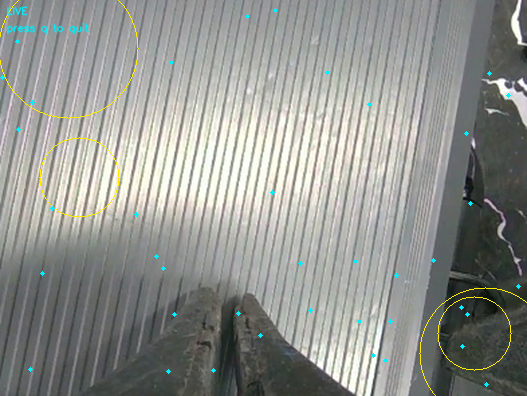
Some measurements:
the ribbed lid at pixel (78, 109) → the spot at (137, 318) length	5.4 centimeters
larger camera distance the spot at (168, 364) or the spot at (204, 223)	the spot at (204, 223)
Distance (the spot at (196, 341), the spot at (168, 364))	1.3 centimeters
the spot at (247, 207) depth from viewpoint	15.1 centimeters
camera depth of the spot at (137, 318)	14.3 centimeters
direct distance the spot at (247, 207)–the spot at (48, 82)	5.8 centimeters
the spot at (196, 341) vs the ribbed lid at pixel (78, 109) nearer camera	the spot at (196, 341)
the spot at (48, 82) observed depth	14.3 centimeters
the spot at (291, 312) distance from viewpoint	15.2 centimeters
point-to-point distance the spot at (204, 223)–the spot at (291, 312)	3.3 centimeters
